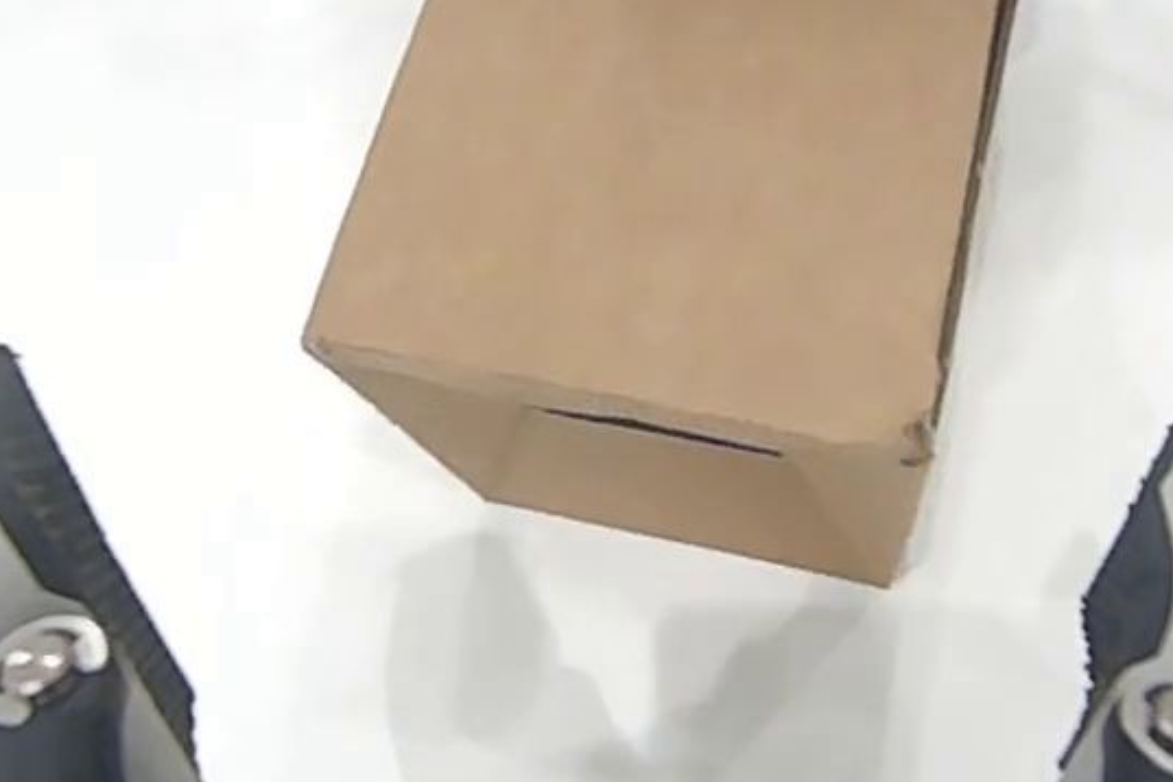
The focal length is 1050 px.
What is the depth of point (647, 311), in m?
0.122
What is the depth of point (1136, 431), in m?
0.190
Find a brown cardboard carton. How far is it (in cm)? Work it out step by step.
Location: (693, 178)
Endpoints: (392, 89), (978, 200)
Span in the image = sqrt((978 - 392)^2 + (200 - 89)^2) = 596 px
Physical span: about 7.8 cm
Depth = focal length * physical span / span in the image = 1050 * 7.8 / 596 = 13.7 cm
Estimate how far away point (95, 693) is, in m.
0.082
